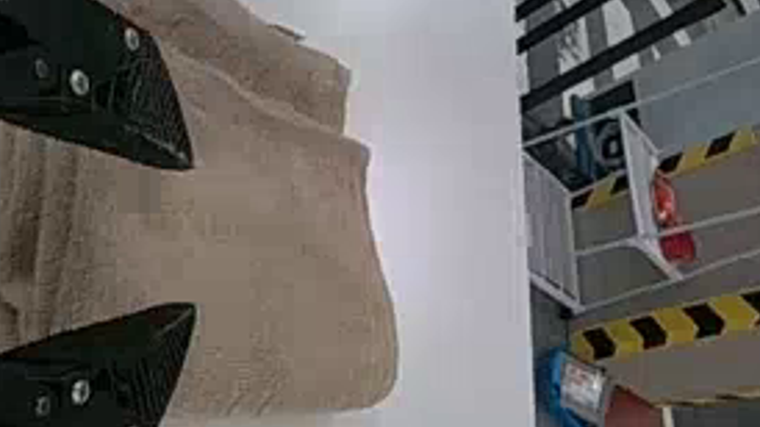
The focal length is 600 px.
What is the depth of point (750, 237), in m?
1.95
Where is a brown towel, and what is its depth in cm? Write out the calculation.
Location: (237, 237)
Edge pixels: (1, 178), (364, 178)
Apparent size = 364 − 1 = 363 px
Actual size ≈ 17.7 cm
Distance = focal length × actual size ÷ apparent size = 600 × 17.7 ÷ 363 = 29.3 cm
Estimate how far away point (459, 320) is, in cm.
44.6
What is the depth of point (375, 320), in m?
0.32
